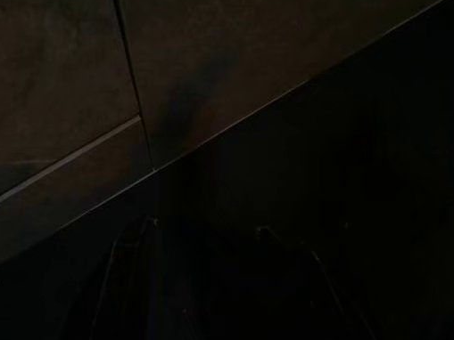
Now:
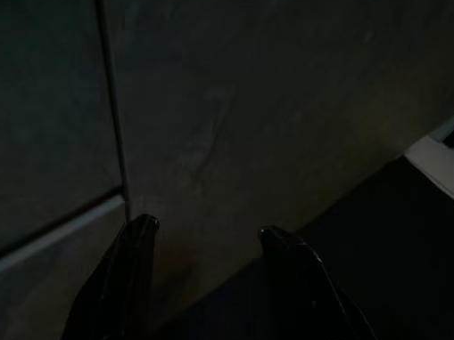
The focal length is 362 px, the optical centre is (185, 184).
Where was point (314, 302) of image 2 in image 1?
on the gripper
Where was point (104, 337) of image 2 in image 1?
on the gripper
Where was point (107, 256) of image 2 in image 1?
on the gripper
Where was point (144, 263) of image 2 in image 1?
on the gripper
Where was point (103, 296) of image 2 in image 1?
on the gripper
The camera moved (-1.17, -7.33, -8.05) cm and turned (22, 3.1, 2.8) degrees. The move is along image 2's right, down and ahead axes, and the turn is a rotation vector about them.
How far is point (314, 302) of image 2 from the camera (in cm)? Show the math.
Match in image 1: it moves with the camera, so can't triangulate
Depth ≈ 7.5 cm
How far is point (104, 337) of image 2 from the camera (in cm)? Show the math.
Match in image 1: it moves with the camera, so can't triangulate
Depth ≈ 6.9 cm
